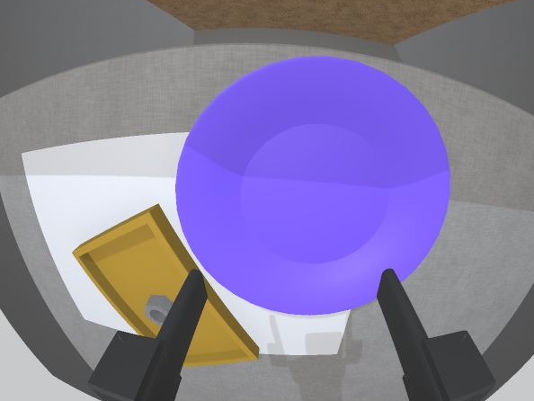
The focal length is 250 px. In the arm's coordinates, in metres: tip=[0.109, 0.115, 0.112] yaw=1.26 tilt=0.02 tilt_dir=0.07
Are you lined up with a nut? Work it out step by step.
Nut: at (158, 305)
Where the gripper would land: (290, 193)
Gap right in the image ≈ -0.133 m
Gap up in the image ≈ -0.111 m
Image right, in the arm's axes = (cos(yaw), sin(yaw)) = (cos(1.26), sin(1.26)) = (0.306, 0.952)
Image up, in the arm's axes = (-sin(yaw), cos(yaw)) = (-0.952, 0.306)
Move = gap right * image right + gap up * image up = -0.133 * (0.306, 0.952) + (-0.111) * (-0.952, 0.306) = (0.065, -0.161) m
New position = tip + move = (0.109, 0.115) + (0.065, -0.161) = (0.174, -0.046) m
Length of the move = sqrt(0.065^2 + (-0.161)^2) = 0.174 m
Lined up (within 0.02 m)? 0.174 >= 0.02, so no
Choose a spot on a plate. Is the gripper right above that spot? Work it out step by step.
Plate: at (312, 184)
Where the gripper would land: (290, 193)
Gap right in the image ≈ 0.017 m
Gap up in the image ≈ 0.007 m
Image right, in the arm's axes = (cos(yaw), sin(yaw)) = (cos(1.26), sin(1.26)) = (0.306, 0.952)
Image up, in the arm's axes = (-sin(yaw), cos(yaw)) = (-0.952, 0.306)
Move = gap right * image right + gap up * image up = 0.017 * (0.306, 0.952) + 0.007 * (-0.952, 0.306) = (-0.001, 0.018) m
New position = tip + move = (0.109, 0.115) + (-0.001, 0.018) = (0.108, 0.133) m
Length of the move = sqrt((-0.001)^2 + 0.018^2) = 0.018 m
Lined up (within 0.02 m)? 0.018 < 0.02, so yes
